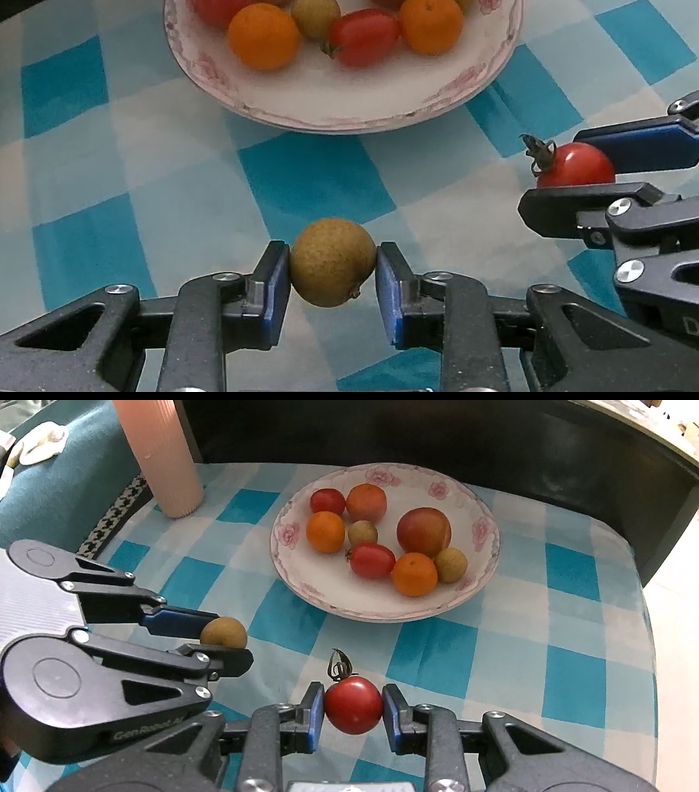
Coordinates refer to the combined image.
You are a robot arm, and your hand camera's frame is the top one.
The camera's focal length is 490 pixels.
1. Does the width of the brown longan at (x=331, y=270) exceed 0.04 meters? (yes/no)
no
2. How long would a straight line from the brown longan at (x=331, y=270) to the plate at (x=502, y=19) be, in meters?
0.156 meters
